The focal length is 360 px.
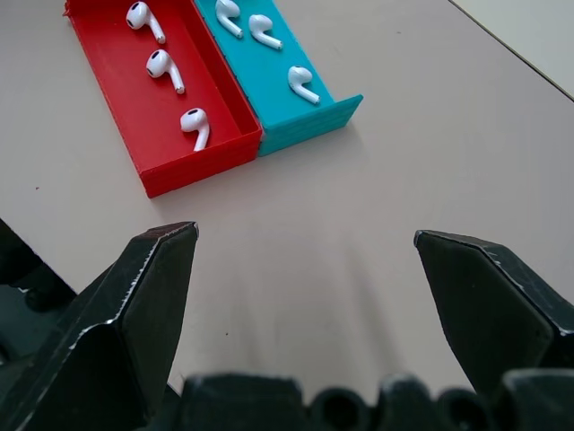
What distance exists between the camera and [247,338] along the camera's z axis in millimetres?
195

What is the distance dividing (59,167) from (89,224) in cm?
4.0

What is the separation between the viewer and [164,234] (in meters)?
0.079

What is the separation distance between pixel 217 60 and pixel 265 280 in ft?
0.461

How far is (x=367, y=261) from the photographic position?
225mm

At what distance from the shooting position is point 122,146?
21.9cm

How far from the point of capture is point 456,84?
0.297m

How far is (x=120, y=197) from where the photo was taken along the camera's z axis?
0.208 meters

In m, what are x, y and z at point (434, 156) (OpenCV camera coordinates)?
(0.113, -0.042, 0.265)

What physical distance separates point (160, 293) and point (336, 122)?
0.200 metres

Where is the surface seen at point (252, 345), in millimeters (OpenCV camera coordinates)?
(-17, 73, 195)

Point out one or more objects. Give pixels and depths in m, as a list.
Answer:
- red-and-blue tray (269, 131): 0.209 m

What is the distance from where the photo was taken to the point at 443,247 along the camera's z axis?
0.089 meters

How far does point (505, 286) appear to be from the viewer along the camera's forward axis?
0.067m

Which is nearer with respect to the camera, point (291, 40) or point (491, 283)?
point (491, 283)

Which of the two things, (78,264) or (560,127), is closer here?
(78,264)

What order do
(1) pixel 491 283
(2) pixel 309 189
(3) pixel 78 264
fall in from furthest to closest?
(2) pixel 309 189 → (3) pixel 78 264 → (1) pixel 491 283

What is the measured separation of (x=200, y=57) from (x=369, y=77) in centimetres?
12.9
